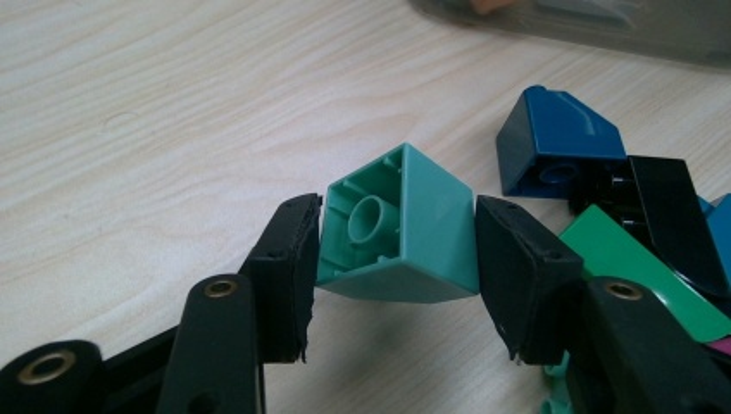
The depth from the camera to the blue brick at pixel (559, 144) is 12.8 centimetres.
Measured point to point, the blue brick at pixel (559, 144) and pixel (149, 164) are 16.0 centimetres apart.
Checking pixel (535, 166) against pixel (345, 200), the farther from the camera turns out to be pixel (535, 166).
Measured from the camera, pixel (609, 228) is 11.4 centimetres away.
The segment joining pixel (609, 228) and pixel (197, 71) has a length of 18.4 centimetres.
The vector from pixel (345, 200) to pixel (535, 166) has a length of 7.7 centimetres.
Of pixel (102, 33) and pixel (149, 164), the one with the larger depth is pixel (102, 33).
